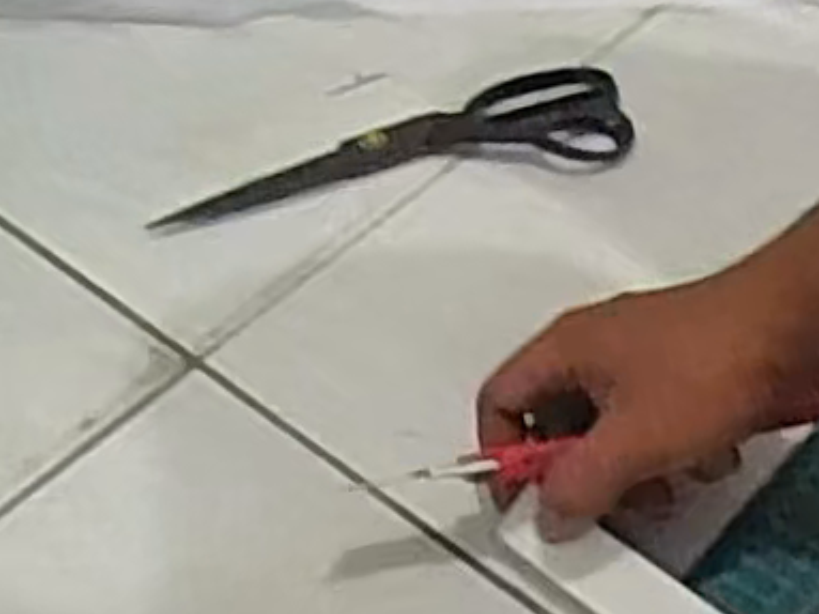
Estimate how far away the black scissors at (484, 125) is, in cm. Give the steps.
Edge pixels: (157, 220), (633, 146)
True size across the line of sight ≈ 24.2 cm
Size in the image = √((633 − 157)² + (220 − 146)²) = 482 px
Focal length ≈ 1380 px
Depth = focal length × true size / size in the image = 1380 × 24.2 / 482 = 69.3 cm
